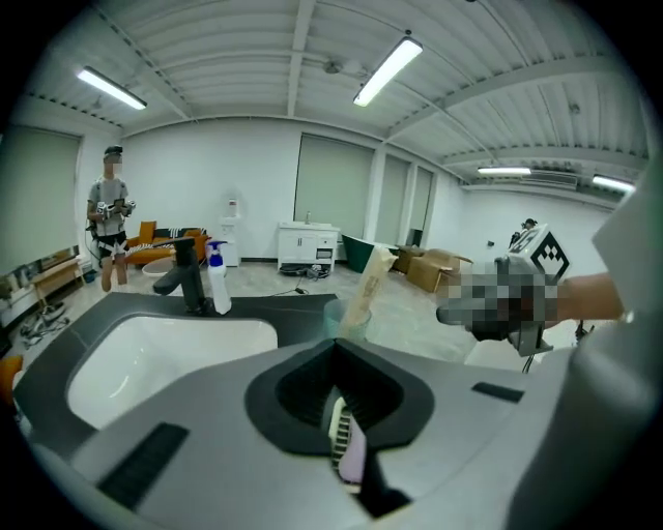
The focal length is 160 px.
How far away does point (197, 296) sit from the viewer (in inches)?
11.64

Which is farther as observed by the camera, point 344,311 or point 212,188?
point 212,188

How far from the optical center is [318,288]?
2.066 meters

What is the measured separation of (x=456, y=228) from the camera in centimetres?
360.2

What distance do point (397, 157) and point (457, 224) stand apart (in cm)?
252.6

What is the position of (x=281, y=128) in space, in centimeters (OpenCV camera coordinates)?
(-84.0, -230.6, 210.3)

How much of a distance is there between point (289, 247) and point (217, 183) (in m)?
1.697

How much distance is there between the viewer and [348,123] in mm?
2140

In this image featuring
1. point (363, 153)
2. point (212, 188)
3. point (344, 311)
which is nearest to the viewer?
point (344, 311)

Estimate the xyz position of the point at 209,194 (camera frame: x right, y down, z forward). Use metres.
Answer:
(-2.040, -1.179, 2.119)

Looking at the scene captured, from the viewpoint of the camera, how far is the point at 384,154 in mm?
2662

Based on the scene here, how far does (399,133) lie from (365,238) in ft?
6.801

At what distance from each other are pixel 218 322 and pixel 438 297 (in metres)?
2.658

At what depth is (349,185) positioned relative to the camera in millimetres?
2821

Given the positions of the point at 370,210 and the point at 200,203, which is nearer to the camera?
the point at 200,203

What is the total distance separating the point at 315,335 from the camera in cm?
30.6

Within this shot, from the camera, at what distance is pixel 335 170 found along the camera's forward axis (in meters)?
2.655
